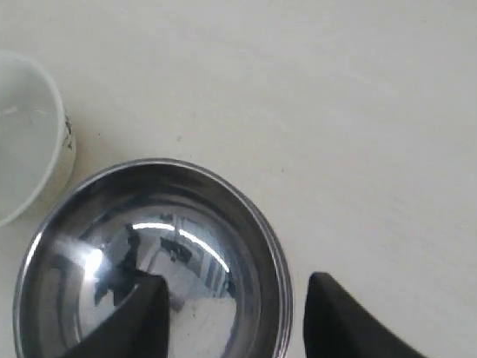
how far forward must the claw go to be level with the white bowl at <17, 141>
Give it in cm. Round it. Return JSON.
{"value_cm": 22}

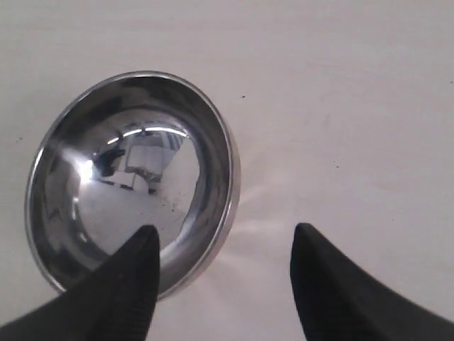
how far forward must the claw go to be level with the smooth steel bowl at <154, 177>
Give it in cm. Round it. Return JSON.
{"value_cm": 14}

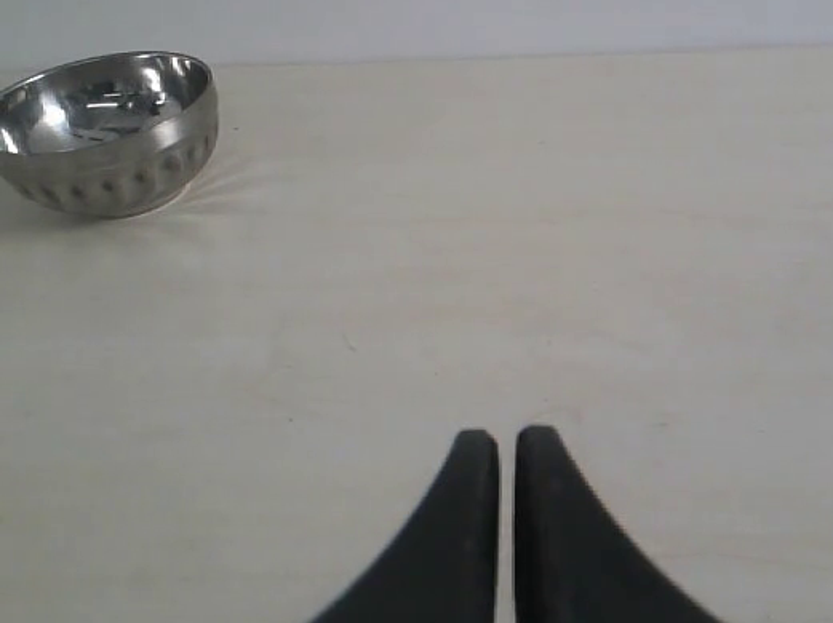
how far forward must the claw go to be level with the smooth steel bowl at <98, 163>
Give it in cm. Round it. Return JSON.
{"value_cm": 32}

